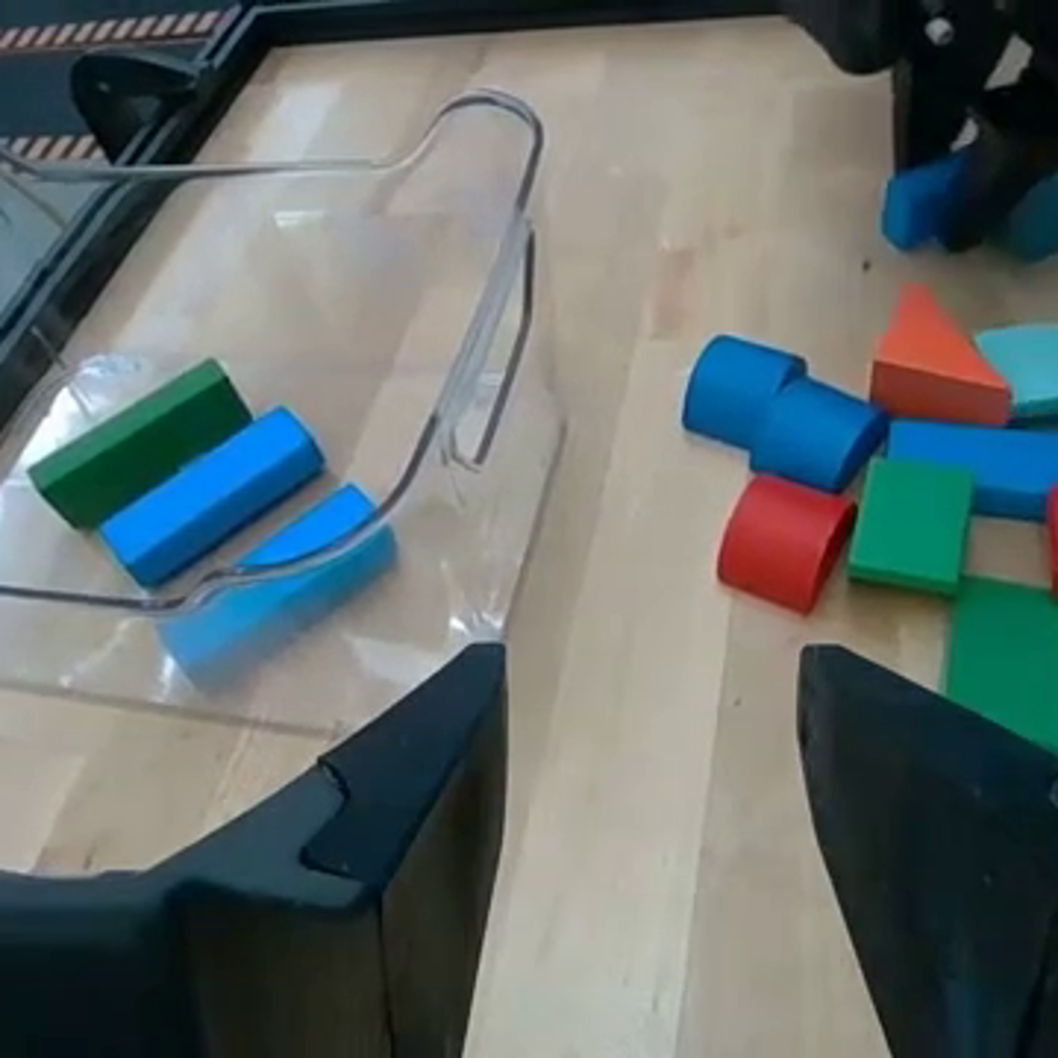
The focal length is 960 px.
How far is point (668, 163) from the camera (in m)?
0.413
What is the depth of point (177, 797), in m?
0.273
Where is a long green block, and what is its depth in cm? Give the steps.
Pixel: (168, 427)
Edges: (51, 505), (231, 389)
Size in pixels = sqrt((231 - 51)^2 + (505 - 389)^2) = 214 px
Physical size: about 7.3 cm
Distance = focal length * physical size / size in pixels = 960 * 7.3 / 214 = 32.7 cm
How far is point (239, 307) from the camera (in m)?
0.406
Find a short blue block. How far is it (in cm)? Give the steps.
Pixel: (227, 486)
Edges: (122, 561), (308, 432)
Size in pixels = sqrt((308 - 122)^2 + (561 - 432)^2) = 226 px
Physical size: about 7.3 cm
Distance = focal length * physical size / size in pixels = 960 * 7.3 / 226 = 31.0 cm
